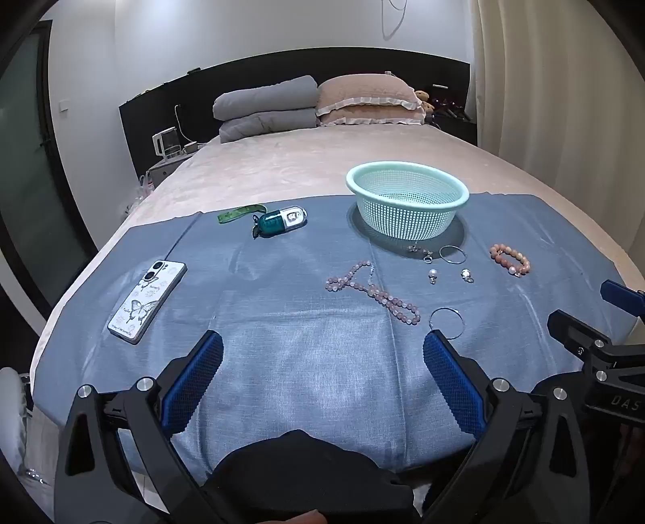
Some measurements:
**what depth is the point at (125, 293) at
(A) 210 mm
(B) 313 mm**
B

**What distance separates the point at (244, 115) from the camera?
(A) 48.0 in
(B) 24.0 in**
A

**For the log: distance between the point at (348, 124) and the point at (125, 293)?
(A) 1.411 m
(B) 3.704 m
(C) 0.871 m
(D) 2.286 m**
A

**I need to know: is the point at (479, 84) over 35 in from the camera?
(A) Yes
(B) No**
A

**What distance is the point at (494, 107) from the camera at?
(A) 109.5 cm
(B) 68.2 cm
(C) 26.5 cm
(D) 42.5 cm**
A

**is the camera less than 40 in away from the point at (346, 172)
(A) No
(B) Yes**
B

